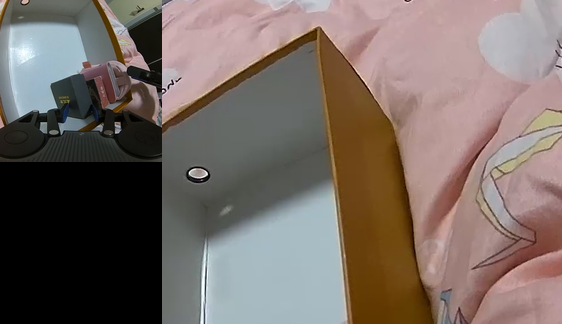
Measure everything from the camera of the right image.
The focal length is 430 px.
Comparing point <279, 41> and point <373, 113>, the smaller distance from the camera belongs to point <373, 113>.
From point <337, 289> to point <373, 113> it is 129 mm.
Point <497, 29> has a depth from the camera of 323 mm.
